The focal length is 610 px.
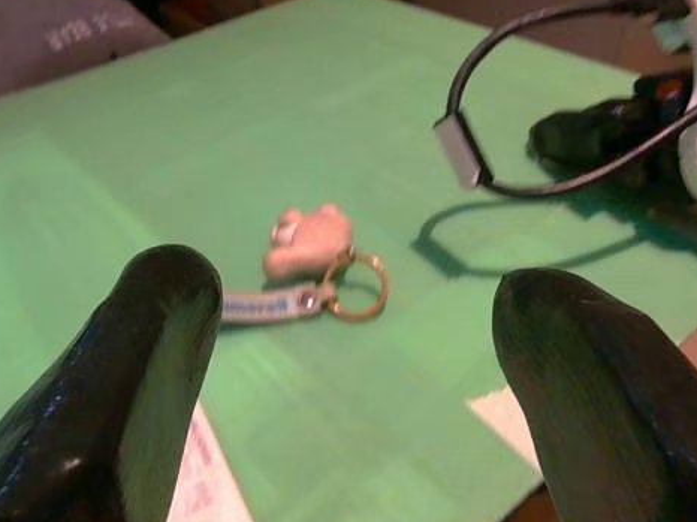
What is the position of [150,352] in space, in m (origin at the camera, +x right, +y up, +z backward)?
(-0.023, -0.010, -0.069)

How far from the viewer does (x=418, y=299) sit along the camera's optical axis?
27.1 centimetres

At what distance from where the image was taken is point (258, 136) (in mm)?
390

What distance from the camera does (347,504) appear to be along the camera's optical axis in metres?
0.202

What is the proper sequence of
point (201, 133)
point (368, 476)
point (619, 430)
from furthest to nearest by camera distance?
point (201, 133) → point (368, 476) → point (619, 430)

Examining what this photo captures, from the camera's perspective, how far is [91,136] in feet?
1.329

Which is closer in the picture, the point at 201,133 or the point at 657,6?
the point at 657,6

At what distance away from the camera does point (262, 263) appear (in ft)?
0.879

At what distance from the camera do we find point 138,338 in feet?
0.228

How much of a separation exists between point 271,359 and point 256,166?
153mm

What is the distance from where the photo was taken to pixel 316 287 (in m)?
0.267

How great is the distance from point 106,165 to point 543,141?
264mm

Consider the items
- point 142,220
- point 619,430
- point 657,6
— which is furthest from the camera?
point 142,220

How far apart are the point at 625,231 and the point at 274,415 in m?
0.193

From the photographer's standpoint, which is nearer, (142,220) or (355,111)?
(142,220)

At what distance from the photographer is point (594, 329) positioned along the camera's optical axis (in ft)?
0.252

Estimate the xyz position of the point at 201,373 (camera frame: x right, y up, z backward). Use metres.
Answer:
(-0.024, -0.018, -0.098)

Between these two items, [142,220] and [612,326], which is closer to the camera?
[612,326]

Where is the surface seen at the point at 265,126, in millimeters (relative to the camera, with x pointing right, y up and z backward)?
(-56, 90, -400)

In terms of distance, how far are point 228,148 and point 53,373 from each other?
1.078 ft

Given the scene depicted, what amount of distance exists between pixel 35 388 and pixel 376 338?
0.194 m

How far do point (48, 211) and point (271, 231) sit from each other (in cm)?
13.5

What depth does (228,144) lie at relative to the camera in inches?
15.16
